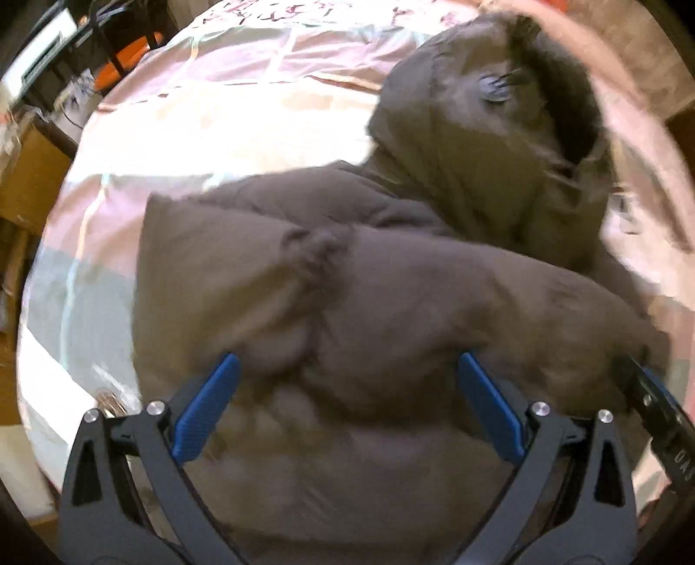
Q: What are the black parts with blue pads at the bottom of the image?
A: The gripper's fingers
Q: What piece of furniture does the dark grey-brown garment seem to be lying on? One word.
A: Bed
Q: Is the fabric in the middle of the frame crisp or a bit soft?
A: It's a bit soft and blurry, with little fine texture visible.
Q: The pink patchwork bed located at 196,109 is how far from the spot at pixel 508,397, in centimetres? Roughly is fine. Leave out the unit.
A: 43
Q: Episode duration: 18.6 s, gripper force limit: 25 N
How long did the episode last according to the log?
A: The episode lasted 18.6 s.
Q: Does the spot at pixel 133,380 lie farther from the camera than the spot at pixel 153,144? (Y/N)
A: N.
